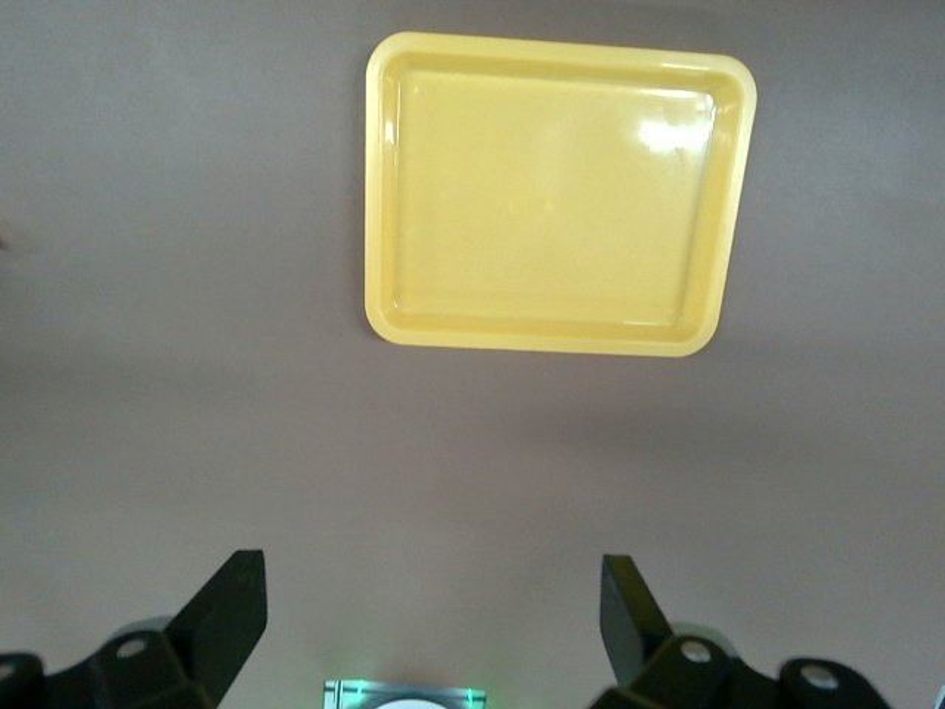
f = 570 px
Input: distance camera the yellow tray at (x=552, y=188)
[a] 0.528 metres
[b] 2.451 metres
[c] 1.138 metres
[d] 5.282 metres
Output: a
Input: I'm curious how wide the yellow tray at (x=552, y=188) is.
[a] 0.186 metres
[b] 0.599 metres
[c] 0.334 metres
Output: c
